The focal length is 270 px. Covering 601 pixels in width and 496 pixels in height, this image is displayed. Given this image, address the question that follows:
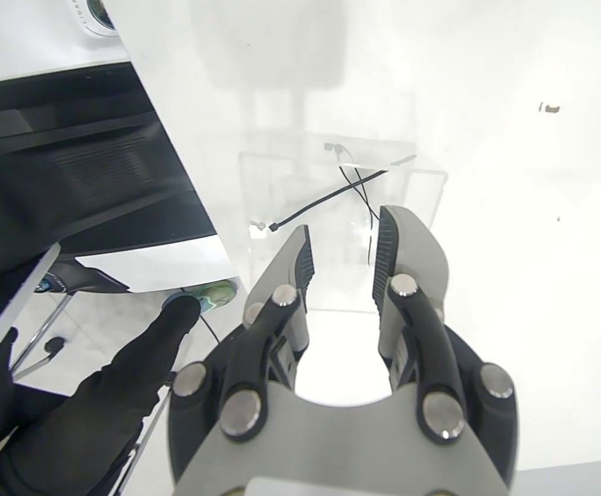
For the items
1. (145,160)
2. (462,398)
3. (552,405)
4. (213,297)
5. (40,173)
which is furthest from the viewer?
(213,297)

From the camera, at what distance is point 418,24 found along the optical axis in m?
0.11

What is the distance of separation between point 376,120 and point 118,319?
142.6cm

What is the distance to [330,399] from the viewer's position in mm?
299

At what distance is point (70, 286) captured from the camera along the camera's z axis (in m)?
0.68

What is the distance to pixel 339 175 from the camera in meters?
0.16

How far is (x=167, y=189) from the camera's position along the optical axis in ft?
1.93

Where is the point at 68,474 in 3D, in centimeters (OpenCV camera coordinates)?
(-47.3, 47.1, 70.0)

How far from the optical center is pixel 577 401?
0.27 m

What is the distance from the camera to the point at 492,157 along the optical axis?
0.14 metres

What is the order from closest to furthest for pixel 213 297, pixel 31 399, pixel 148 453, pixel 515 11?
pixel 515 11
pixel 31 399
pixel 213 297
pixel 148 453

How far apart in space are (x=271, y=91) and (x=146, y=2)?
6.1cm

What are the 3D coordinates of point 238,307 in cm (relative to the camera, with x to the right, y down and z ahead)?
(-24.6, 24.6, 122.9)

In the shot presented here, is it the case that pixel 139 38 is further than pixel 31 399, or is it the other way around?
pixel 31 399

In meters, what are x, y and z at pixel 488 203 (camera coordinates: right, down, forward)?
(0.124, -0.029, 0.153)

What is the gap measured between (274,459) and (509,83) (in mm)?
180

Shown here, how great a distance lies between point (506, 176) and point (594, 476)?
10.912 feet

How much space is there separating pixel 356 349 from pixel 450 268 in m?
0.12

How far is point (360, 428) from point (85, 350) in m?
1.69

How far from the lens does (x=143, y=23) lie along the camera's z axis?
126 millimetres

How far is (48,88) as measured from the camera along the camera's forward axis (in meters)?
0.47

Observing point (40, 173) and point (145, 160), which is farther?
point (145, 160)

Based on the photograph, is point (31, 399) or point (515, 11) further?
point (31, 399)
